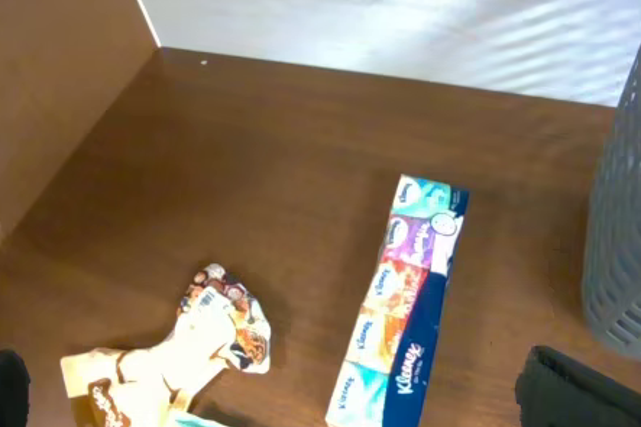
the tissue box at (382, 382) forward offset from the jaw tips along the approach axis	22.5 cm
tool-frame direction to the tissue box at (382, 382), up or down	down
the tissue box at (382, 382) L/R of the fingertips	right
